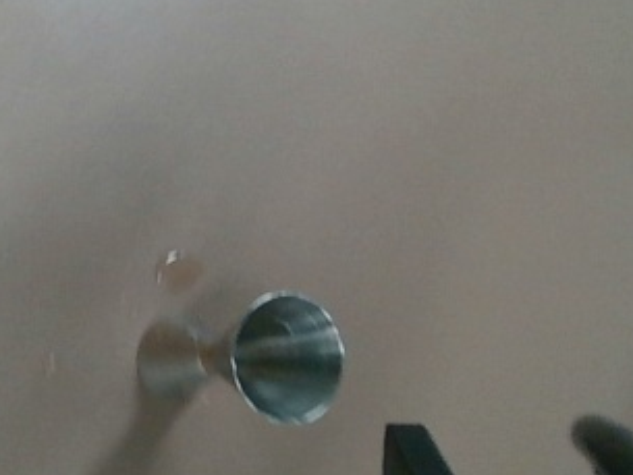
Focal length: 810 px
Of the surface at x=320, y=407 and the surface at x=592, y=299, the more distant from the viewpoint is the surface at x=592, y=299.
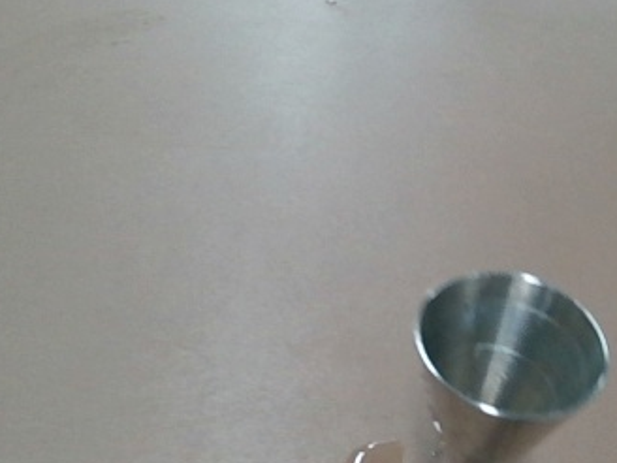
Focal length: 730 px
Of the surface at x=570, y=452 and the surface at x=546, y=394, the more distant from the viewpoint is the surface at x=570, y=452.
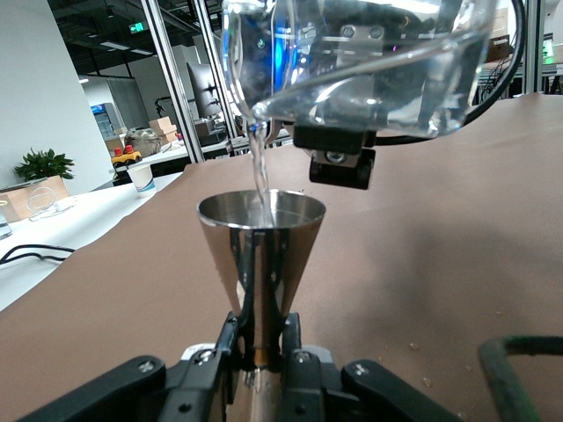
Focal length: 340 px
Of the surface at x=311, y=114 and the surface at x=121, y=333, the more distant from the viewpoint is the surface at x=121, y=333.
